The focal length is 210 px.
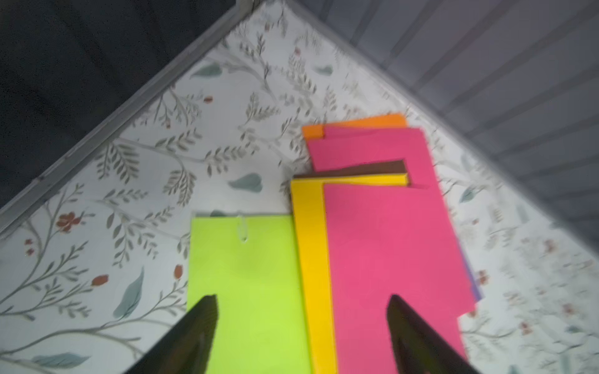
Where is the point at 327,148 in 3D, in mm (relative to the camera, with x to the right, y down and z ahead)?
(32, -40, 238)

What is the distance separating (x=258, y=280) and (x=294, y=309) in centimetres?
3.9

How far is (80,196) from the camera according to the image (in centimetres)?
16.6

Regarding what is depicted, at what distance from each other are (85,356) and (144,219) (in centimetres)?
9.1

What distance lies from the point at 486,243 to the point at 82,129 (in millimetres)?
458

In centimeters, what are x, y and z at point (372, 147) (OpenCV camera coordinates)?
(8.9, -4.4, 25.6)

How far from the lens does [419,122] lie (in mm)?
292

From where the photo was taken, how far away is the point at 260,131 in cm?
22.3

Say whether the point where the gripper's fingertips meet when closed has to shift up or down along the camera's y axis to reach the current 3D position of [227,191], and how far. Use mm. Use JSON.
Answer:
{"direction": "up", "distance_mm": 46}

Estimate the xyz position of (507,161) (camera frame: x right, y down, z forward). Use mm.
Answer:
(334, -38, 337)

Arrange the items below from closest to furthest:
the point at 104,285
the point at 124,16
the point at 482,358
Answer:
the point at 104,285, the point at 124,16, the point at 482,358

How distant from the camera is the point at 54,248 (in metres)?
0.15

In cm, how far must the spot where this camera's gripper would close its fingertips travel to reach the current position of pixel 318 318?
11.2

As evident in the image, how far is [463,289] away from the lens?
24.0 cm

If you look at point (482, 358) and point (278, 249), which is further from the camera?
point (482, 358)

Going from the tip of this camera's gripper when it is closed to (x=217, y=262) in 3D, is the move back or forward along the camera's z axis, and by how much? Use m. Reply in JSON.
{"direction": "forward", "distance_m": 0.084}

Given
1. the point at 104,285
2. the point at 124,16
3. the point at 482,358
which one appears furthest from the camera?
the point at 482,358

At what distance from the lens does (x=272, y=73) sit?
0.809ft

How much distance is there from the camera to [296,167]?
22.3cm

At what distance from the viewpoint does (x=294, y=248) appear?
0.658 ft

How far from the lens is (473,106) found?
30.1 centimetres

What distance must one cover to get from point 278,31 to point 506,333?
435 mm

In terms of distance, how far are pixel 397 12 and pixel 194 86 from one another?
257 millimetres

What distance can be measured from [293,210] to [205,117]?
0.12m

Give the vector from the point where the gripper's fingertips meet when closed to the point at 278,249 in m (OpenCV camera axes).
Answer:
(-0.020, 0.004, 0.100)

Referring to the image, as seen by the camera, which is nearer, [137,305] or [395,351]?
[395,351]

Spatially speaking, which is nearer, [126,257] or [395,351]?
[395,351]
